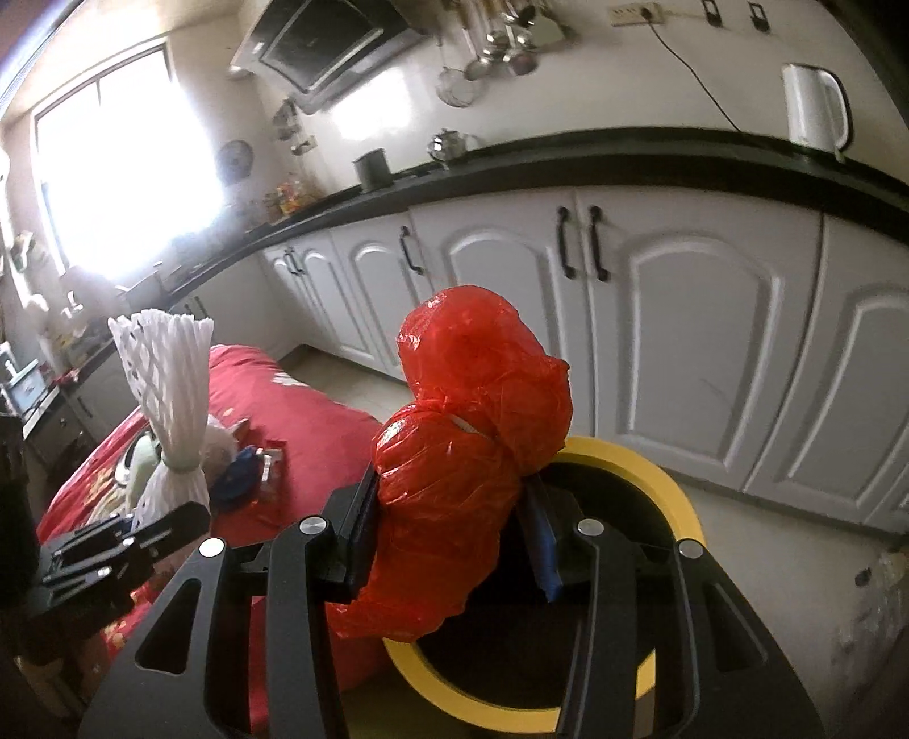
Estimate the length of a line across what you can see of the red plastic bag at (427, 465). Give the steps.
True size ~ 4.6 cm
Edge pixels: (374, 451), (520, 489)
Apparent size = sqrt((520 - 374)**2 + (489 - 451)**2) = 151 px
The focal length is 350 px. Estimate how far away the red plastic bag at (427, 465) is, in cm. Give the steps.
Distance from the camera = focal length * true size / apparent size = 350 * 4.6 / 151 = 10.7 cm
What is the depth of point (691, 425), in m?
0.570
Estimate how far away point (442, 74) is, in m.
0.902
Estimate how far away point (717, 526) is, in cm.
56.0
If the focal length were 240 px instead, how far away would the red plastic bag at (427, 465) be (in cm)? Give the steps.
Distance from the camera = focal length * true size / apparent size = 240 * 4.6 / 151 = 7.3 cm
